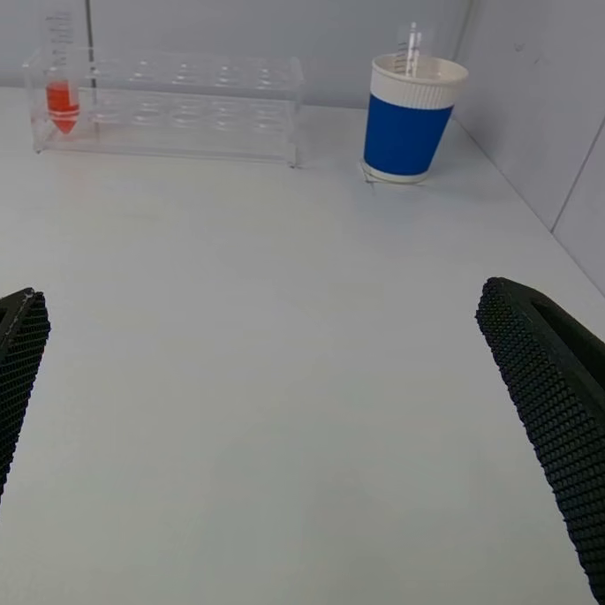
| length of the paper cup | 10 centimeters |
| the paper cup grasp width | 6 centimeters |
| the paper cup depth (from camera) | 45 centimeters |
